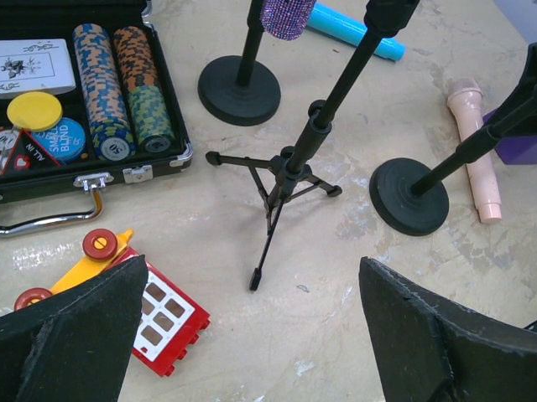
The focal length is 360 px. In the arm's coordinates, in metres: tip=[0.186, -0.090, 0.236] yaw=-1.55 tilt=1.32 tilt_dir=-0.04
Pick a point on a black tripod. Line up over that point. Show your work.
Black tripod: pixel (388, 23)
Going straight down, the gripper lands at: (206, 333)
Offset right in the picture ~ 0.063 m
Offset up in the picture ~ 0.127 m
Picture right, in the arm's axes = (cos(yaw), sin(yaw)) = (cos(-1.55), sin(-1.55)) = (0.021, -1.000)
Picture up, in the arm's axes = (-sin(yaw), cos(yaw)) = (1.000, 0.021)
Move = offset right * picture right + offset up * picture up = 0.063 * (0.021, -1.000) + 0.127 * (1.000, 0.021) = (0.128, -0.060) m
Target = tip + move = (0.186, -0.090) + (0.128, -0.060) = (0.314, -0.150) m
Length of the move = sqrt(0.128**2 + (-0.060)**2) = 0.141 m
Lined up before moving (within 0.02 m)? 0.141 >= 0.02, so no
